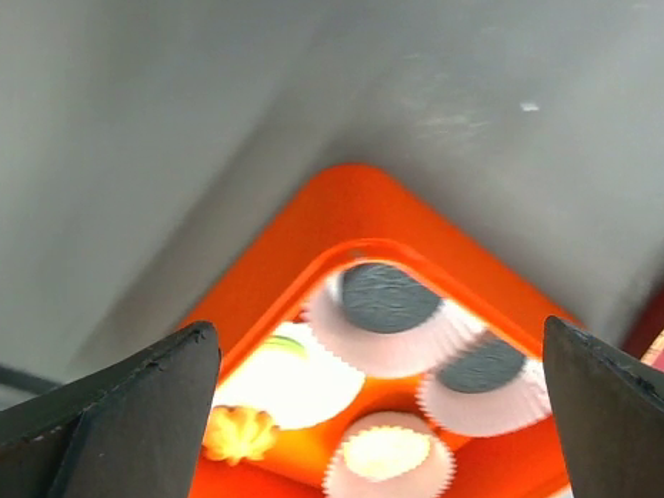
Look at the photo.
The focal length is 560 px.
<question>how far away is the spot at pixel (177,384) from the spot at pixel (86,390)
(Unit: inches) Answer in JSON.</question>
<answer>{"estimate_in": 1.0}</answer>
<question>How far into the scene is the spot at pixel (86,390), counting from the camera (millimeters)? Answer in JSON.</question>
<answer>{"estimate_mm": 99}</answer>
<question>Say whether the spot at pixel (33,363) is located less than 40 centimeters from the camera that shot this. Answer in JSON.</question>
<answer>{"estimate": true}</answer>
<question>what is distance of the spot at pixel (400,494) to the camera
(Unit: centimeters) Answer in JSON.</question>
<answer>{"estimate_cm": 31.7}</answer>
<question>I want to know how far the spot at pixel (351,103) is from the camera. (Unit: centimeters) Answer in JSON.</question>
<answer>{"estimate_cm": 20.2}</answer>
